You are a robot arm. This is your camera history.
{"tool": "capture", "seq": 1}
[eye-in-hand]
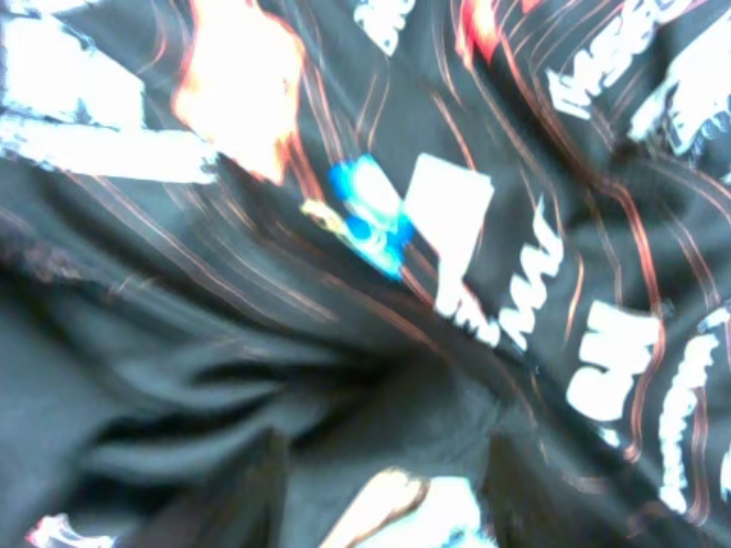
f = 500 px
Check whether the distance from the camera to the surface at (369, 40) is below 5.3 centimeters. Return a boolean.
False
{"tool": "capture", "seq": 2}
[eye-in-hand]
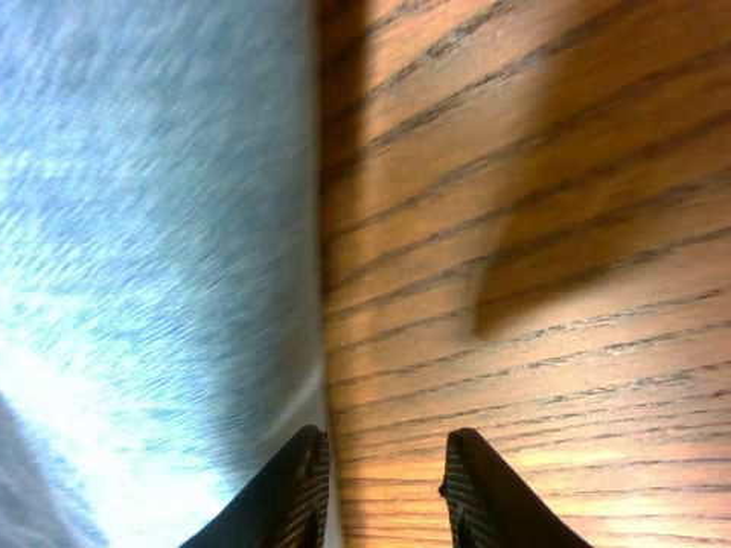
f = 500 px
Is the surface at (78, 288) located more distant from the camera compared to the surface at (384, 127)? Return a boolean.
True
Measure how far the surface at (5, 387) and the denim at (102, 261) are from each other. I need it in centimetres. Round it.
9
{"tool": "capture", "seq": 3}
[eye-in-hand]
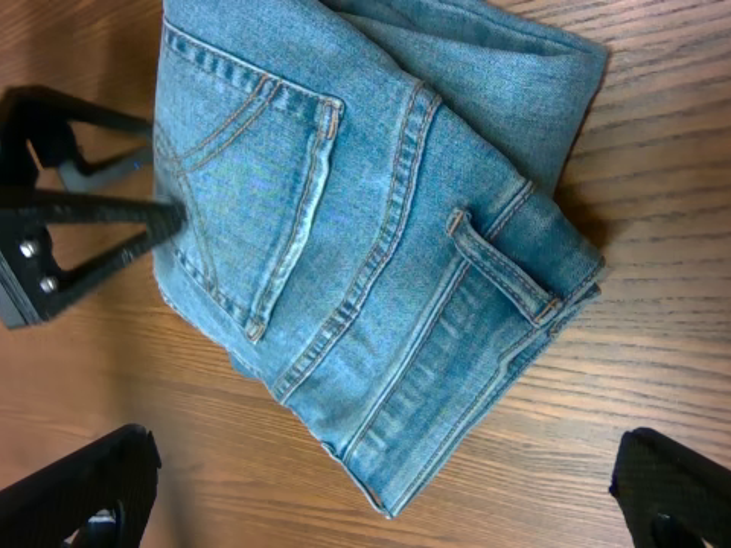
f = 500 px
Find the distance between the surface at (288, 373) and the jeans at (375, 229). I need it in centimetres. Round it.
10
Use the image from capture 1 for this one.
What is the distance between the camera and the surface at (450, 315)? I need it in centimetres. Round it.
14
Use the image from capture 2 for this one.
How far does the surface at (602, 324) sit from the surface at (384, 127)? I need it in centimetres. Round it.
6
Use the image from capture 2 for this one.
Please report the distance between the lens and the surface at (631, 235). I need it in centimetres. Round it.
8
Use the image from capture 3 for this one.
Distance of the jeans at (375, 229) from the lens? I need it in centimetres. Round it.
21
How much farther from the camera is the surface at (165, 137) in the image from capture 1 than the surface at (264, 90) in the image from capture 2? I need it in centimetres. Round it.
3
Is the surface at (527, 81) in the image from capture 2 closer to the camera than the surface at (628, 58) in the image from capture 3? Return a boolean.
True
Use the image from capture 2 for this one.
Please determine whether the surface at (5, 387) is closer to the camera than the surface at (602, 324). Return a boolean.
False
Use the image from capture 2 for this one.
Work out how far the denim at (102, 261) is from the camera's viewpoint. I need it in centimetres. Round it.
13
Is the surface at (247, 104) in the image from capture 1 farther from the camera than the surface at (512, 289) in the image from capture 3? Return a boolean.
False
